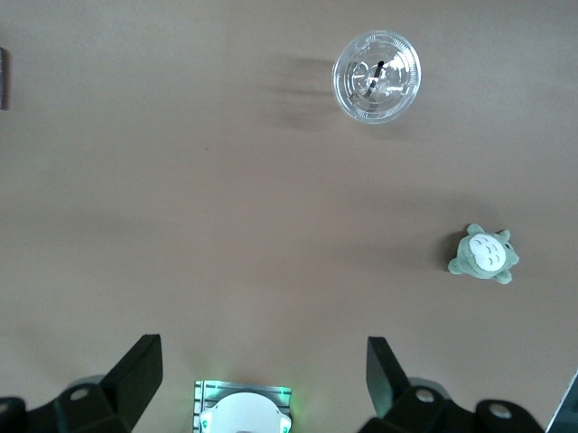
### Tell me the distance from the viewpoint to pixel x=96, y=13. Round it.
19 in

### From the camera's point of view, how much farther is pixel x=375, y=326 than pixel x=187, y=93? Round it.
6 in

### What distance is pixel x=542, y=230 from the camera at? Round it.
24 in

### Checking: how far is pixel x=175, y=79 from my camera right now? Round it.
20 in

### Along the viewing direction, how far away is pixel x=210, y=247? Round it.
24 in

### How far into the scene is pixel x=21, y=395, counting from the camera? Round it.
28 in

